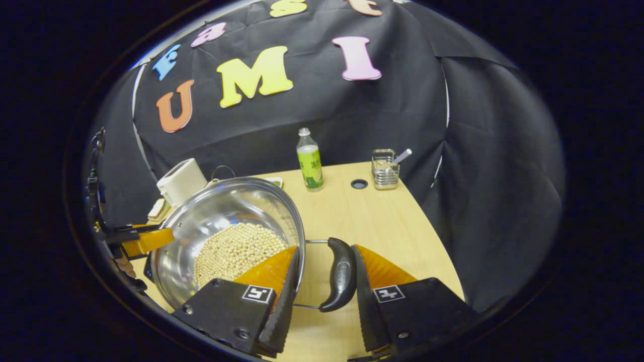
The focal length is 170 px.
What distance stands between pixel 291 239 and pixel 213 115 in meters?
0.795

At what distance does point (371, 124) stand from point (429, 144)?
327 millimetres

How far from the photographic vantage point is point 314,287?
0.799 ft

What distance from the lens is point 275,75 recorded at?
526 millimetres

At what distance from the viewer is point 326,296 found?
0.737ft

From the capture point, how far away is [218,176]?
761 mm

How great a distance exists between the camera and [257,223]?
0.242 m

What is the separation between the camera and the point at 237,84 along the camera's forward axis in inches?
20.81

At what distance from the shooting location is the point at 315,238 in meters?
0.354

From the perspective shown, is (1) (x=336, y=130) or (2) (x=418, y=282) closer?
(2) (x=418, y=282)

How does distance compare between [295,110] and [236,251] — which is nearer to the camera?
[236,251]

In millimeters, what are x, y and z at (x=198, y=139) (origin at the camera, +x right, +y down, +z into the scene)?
(-658, -276, 628)

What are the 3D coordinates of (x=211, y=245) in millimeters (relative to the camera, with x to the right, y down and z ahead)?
(-196, 118, 214)

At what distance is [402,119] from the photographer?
61.5 centimetres

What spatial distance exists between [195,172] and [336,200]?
0.640 metres

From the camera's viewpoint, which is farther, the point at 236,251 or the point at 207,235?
the point at 207,235

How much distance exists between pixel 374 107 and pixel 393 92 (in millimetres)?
129
